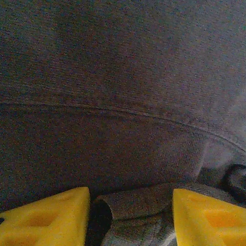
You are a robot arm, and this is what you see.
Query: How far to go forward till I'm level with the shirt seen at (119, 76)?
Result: 12 millimetres
